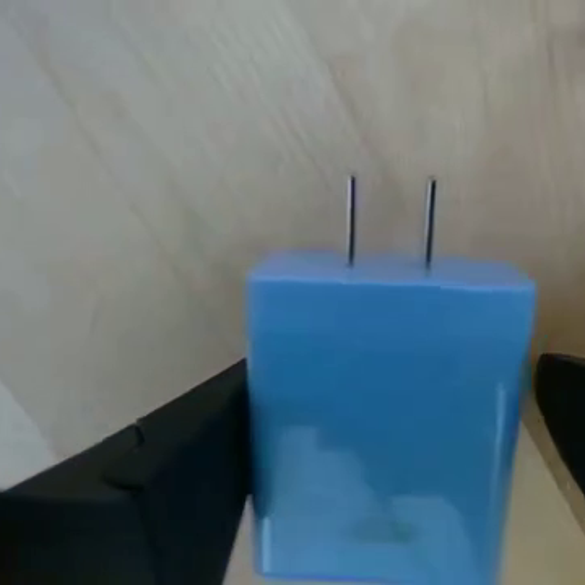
Q1. In end-effector terms, how much left/right and up/down until the tool tip points at the blue plug block at pixel <389, 351>?
A1. 6 mm left, 19 mm up

